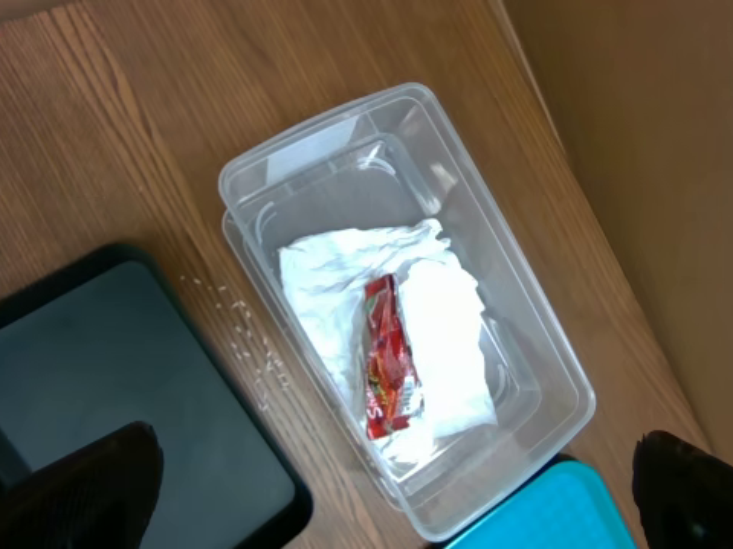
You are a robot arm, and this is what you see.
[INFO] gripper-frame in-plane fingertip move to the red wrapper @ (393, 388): Left 0.3in / down 7.6in.
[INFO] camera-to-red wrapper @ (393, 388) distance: 16.2in.
